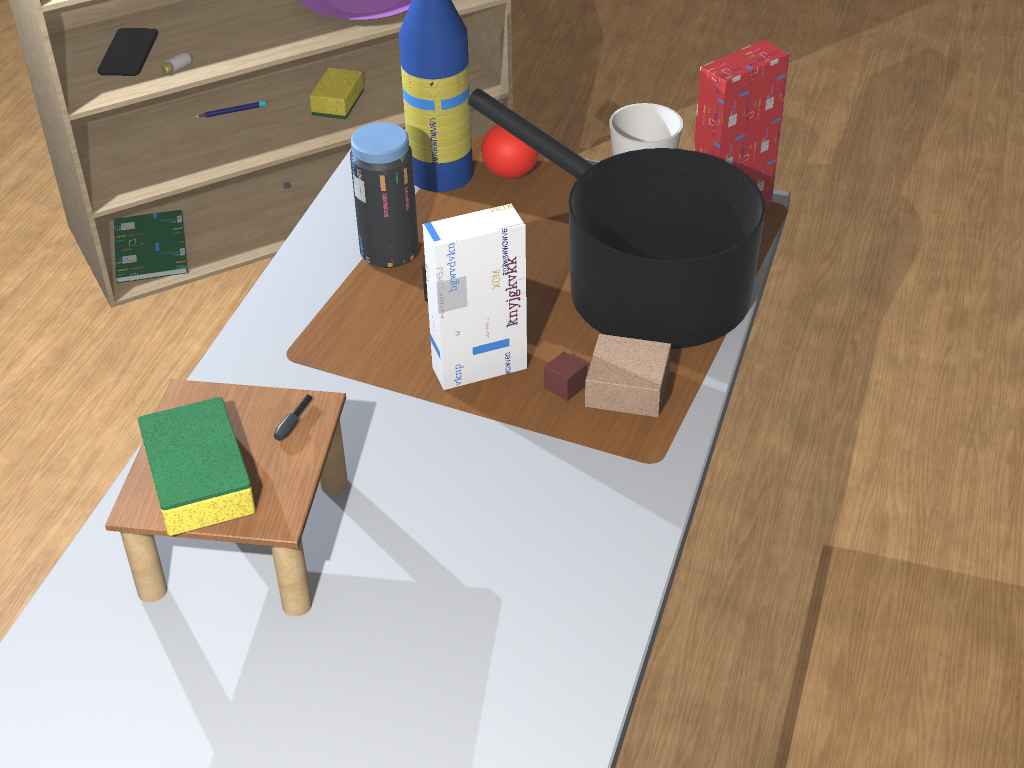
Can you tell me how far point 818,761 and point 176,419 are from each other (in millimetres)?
1020

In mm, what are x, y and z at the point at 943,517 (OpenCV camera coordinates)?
(632, 195, 2204)

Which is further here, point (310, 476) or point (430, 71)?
point (430, 71)

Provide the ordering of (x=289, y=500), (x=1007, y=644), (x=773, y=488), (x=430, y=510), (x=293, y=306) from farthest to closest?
1. (x=773, y=488)
2. (x=1007, y=644)
3. (x=293, y=306)
4. (x=430, y=510)
5. (x=289, y=500)

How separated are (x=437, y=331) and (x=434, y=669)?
0.359m

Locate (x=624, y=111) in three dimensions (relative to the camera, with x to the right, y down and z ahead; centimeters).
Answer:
(12.7, -30.8, 170.2)

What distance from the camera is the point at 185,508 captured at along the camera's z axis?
3.971 ft

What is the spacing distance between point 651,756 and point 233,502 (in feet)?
2.884

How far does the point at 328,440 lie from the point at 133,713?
10.91 inches

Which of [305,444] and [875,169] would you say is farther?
[875,169]

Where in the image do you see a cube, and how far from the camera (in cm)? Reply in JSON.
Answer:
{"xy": [565, 376], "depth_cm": 147.1}

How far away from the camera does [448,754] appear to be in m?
1.188

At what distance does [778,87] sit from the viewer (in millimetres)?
1617

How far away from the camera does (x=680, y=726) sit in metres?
1.942

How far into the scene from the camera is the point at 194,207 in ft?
9.183

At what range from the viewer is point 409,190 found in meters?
1.597

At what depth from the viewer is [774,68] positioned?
1.594m

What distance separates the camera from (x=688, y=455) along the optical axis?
1430 millimetres
